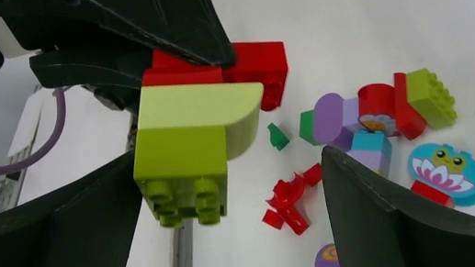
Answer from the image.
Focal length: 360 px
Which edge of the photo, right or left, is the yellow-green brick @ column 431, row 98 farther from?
left

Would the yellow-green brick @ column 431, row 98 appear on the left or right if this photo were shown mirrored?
left

